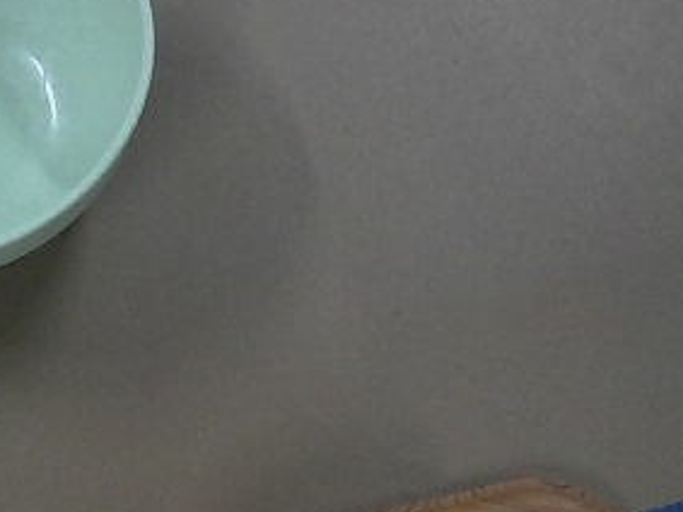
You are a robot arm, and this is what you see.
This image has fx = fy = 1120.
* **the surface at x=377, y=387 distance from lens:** 339 mm
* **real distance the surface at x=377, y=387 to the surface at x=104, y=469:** 85 mm
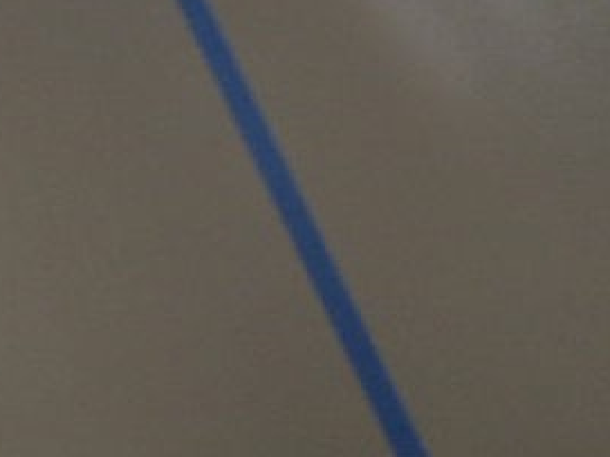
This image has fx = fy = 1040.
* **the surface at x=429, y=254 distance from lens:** 360 mm
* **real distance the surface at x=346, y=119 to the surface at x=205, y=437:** 123 mm
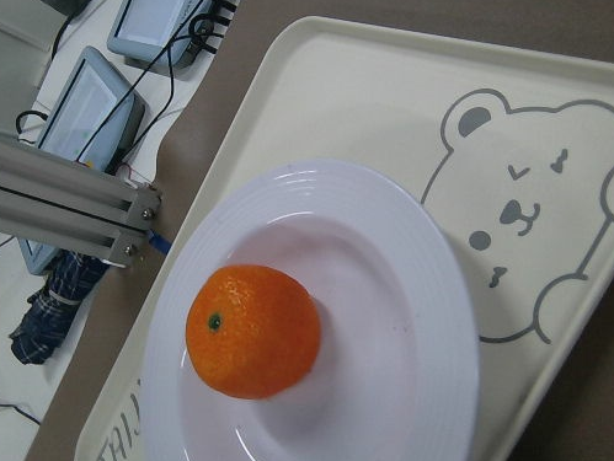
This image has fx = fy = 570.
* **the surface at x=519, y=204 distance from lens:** 260 mm
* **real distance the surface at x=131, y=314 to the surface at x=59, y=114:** 526 mm
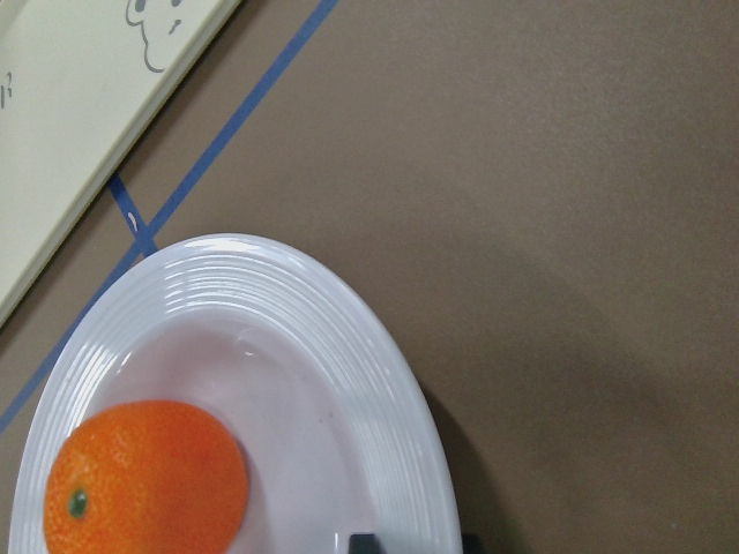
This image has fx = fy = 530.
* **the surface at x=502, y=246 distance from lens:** 186 mm
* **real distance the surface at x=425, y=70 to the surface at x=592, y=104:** 70 mm
